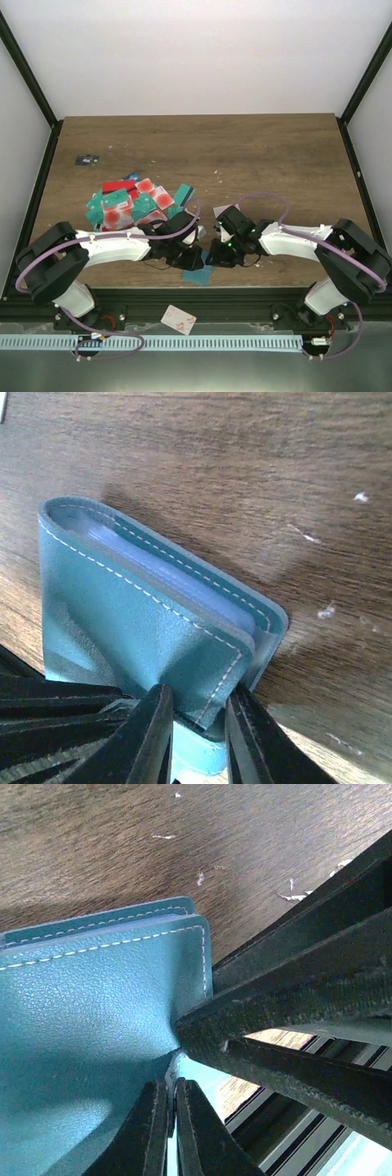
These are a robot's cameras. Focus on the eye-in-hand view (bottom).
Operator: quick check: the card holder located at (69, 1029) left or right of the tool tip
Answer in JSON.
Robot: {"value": "left"}
